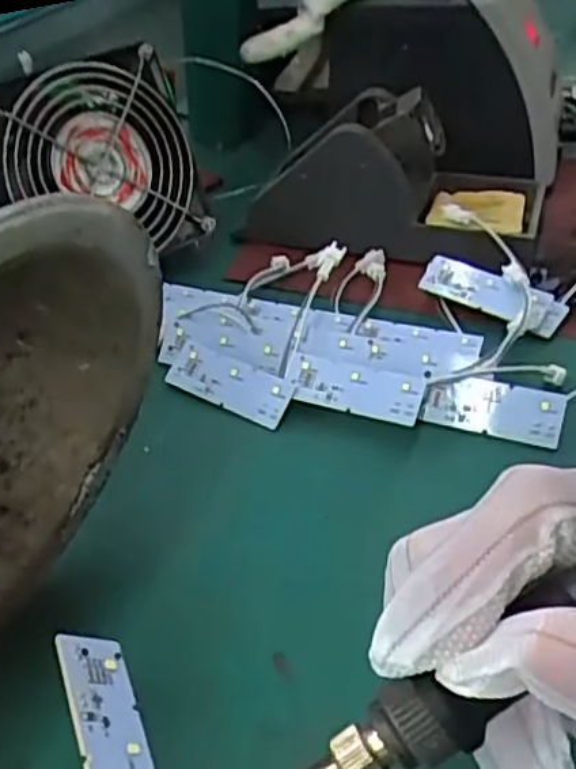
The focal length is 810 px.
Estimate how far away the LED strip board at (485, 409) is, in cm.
36.7
